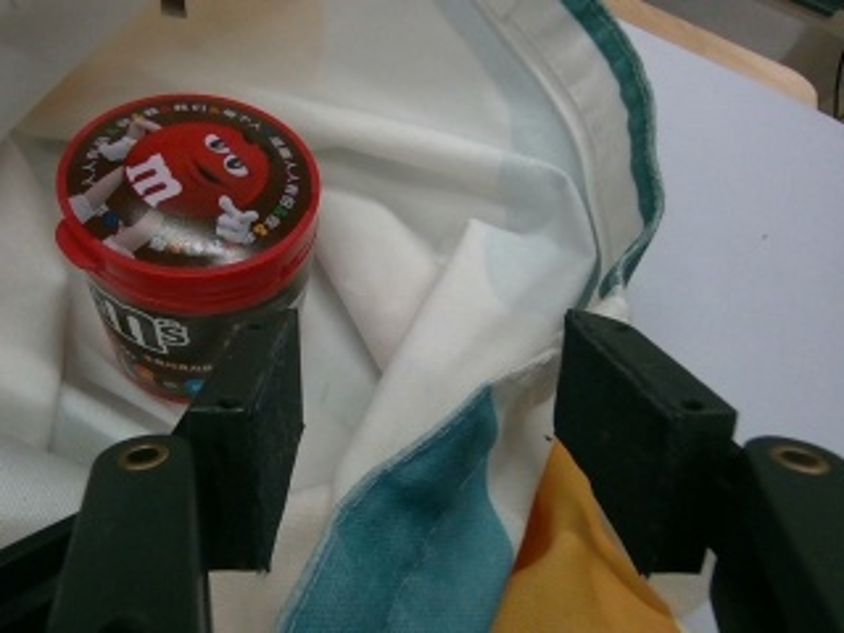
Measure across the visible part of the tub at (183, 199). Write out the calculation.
Actual size ≈ 6.9 cm
Edge pixels: (96, 303), (279, 120)
Size in pixels = √((279 - 96)² + (303 - 120)²) = 259 px
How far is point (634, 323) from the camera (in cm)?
24.5
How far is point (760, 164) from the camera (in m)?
0.33
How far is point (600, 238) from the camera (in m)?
0.18
